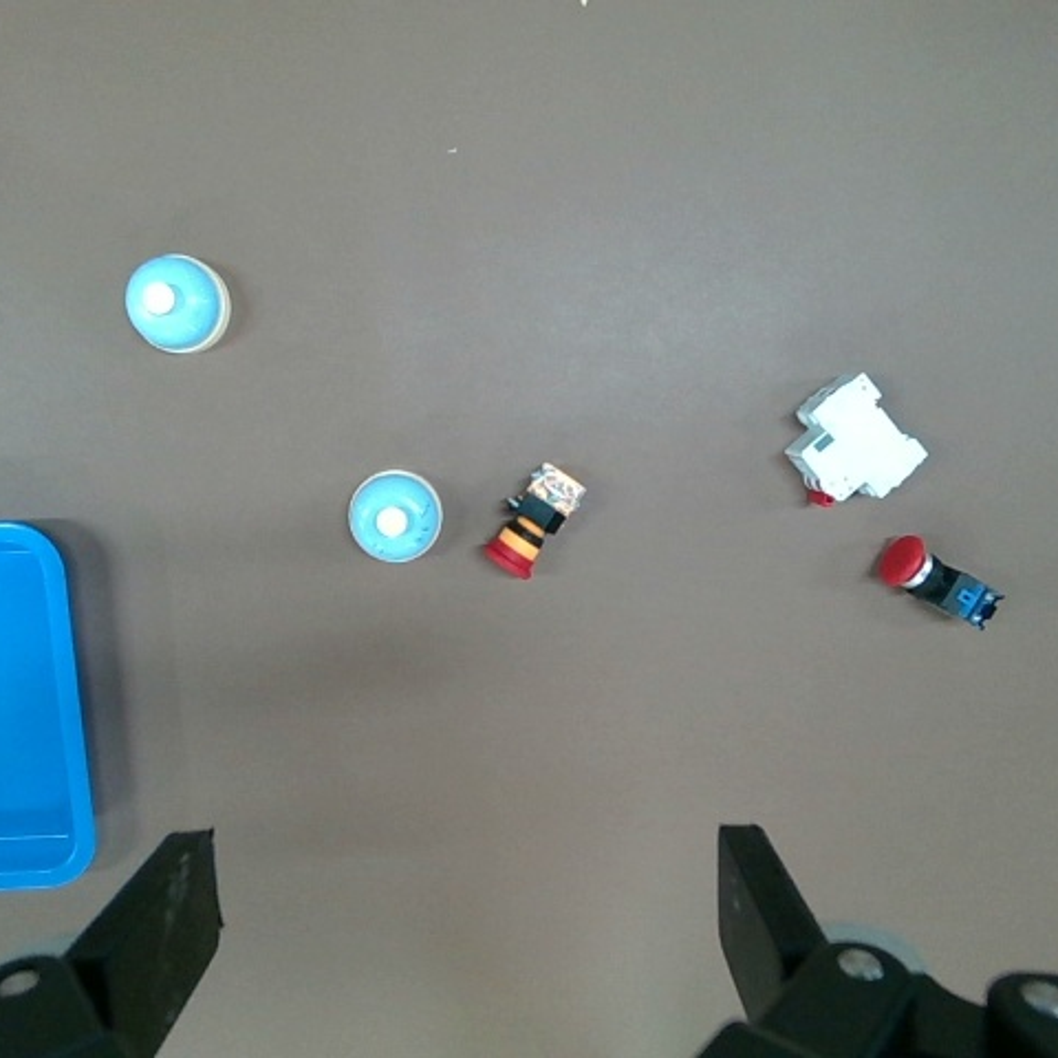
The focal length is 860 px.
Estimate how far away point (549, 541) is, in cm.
60.7
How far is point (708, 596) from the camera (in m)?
0.615
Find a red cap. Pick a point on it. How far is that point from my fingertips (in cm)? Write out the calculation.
Where the fingertips would meet: pixel (466, 842), depth ~ 16.4 cm
Red cap: pixel (907, 552), depth ~ 58.5 cm
Forward = object depth - fingertip depth = 58.5 - 16.4 = 42.1 cm
Right of the fingertips ~ 27.5 cm
Down from the fingertips ~ -4.6 cm
Distance = sqrt(forward**2 + right**2 + down**2) = sqrt(42.1**2 + 27.5**2 + (-4.6)**2) = 50.5 cm
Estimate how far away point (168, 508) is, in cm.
59.7
